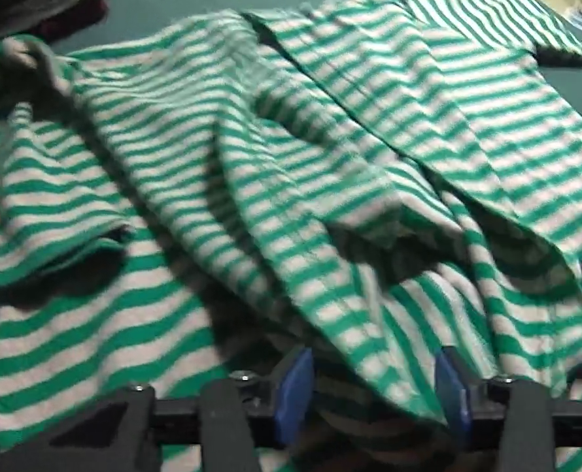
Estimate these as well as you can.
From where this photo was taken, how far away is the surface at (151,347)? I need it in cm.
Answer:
22.6 cm
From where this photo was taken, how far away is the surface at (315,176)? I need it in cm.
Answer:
28.3 cm
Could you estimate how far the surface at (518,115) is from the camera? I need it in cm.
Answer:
34.6 cm
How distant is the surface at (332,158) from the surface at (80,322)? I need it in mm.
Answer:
175 mm
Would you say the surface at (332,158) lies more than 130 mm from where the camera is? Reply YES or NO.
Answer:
YES
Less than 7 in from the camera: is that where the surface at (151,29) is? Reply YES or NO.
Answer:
NO
